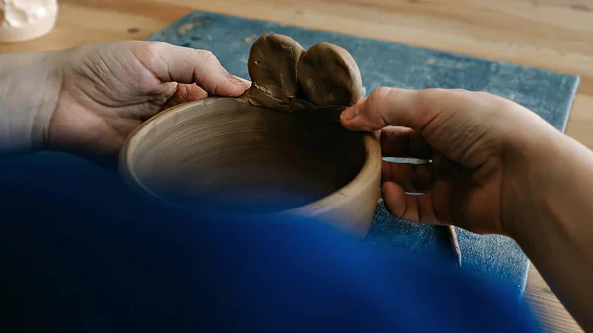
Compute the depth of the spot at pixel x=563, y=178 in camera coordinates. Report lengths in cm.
50.5
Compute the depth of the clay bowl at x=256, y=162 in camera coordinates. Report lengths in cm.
61.5
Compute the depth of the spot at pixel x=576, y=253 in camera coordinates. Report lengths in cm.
48.4
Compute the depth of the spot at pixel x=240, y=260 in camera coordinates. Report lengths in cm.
39.6
